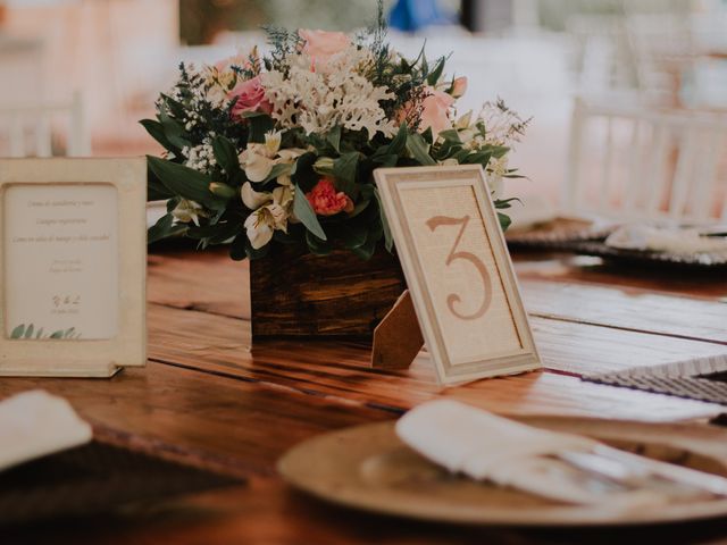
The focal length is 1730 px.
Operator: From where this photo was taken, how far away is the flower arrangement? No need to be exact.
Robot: Roughly 1.5 metres.
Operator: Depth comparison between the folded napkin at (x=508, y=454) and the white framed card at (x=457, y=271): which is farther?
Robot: My answer is the white framed card.
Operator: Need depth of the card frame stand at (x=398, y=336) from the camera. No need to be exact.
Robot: Roughly 1.5 metres.
